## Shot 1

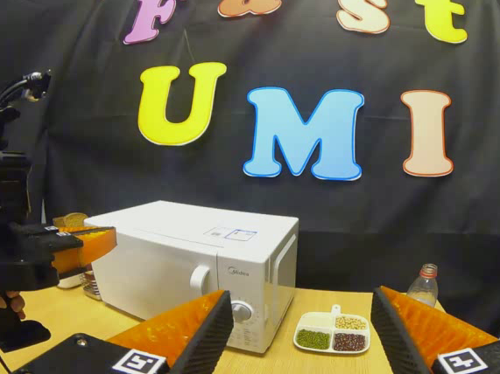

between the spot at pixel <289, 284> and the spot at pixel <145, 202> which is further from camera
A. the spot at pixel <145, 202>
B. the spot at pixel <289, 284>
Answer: A
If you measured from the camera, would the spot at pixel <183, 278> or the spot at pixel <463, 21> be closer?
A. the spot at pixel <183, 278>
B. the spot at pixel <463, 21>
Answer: A
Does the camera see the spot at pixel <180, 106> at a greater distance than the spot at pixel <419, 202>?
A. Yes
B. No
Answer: A
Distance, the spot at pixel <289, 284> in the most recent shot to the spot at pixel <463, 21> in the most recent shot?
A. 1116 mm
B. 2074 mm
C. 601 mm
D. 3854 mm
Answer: A
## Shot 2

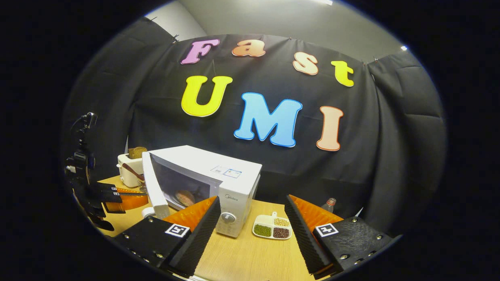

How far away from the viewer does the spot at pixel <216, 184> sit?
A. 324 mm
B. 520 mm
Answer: A
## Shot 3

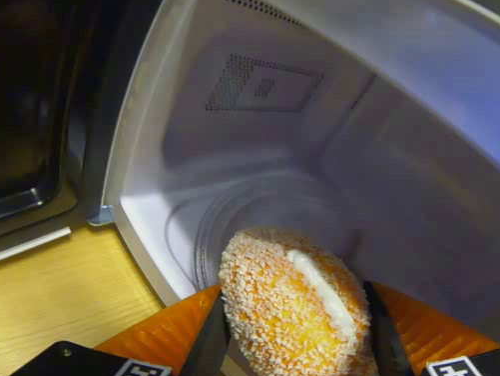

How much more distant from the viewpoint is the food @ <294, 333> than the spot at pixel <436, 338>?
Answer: 24 mm
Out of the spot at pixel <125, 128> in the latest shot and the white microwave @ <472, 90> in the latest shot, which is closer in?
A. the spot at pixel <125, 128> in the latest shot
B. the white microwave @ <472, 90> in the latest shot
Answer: B
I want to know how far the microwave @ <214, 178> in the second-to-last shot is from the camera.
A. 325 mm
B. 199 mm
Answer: A
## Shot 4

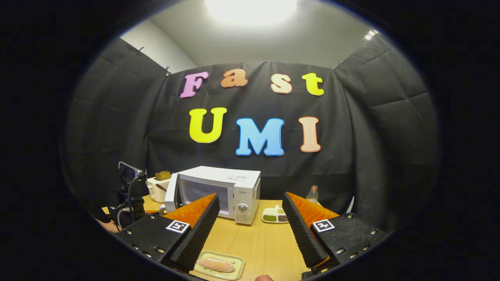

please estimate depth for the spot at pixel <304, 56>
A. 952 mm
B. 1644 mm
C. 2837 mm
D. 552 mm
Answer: B
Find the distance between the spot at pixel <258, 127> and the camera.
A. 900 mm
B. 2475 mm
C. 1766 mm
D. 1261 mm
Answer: A
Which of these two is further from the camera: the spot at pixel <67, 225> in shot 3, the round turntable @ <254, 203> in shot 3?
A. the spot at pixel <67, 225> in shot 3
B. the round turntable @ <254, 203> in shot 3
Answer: B
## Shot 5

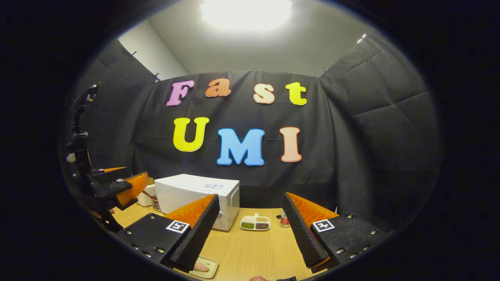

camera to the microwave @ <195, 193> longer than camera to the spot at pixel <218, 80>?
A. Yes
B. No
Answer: B
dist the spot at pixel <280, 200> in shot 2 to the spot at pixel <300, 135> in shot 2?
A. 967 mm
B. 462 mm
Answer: B
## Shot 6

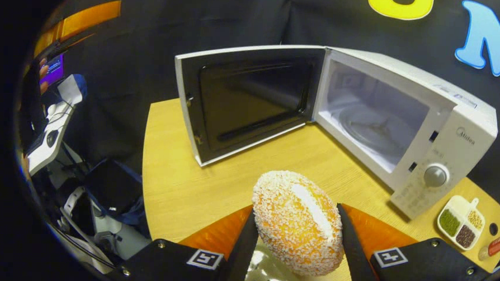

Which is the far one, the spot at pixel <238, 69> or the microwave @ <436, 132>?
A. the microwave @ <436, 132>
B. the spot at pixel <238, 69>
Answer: B
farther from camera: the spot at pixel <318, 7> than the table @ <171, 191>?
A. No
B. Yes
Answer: B
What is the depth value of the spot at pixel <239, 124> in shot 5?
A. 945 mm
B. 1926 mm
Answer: A
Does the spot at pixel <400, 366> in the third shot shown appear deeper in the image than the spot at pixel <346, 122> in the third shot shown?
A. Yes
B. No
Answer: B
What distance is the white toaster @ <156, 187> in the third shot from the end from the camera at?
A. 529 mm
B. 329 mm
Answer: A
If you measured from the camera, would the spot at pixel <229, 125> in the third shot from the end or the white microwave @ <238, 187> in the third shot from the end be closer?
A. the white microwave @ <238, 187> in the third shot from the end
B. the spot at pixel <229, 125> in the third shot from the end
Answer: A
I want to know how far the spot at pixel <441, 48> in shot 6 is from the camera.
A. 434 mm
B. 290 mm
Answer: B
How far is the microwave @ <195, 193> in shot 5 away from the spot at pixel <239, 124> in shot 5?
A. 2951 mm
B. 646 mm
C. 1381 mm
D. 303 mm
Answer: B
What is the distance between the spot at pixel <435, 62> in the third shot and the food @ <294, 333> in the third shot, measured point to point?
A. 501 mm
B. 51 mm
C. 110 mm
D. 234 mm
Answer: C
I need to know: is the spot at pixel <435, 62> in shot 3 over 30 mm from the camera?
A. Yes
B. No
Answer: A
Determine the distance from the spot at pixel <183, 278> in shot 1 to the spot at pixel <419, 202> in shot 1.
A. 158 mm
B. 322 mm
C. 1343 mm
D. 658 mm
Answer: D
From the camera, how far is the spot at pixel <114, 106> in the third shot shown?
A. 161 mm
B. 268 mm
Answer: A
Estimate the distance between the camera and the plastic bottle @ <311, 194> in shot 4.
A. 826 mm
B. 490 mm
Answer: B
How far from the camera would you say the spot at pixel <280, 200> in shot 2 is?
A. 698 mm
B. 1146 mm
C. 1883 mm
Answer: A
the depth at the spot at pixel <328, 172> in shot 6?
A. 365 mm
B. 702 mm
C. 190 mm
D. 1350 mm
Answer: A
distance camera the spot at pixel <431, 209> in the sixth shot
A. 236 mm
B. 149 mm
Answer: A
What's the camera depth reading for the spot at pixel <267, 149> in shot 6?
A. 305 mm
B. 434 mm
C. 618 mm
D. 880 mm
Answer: B
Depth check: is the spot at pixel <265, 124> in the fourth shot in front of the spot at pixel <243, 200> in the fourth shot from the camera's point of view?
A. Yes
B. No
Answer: B
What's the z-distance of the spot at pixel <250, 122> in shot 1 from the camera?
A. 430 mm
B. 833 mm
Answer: B
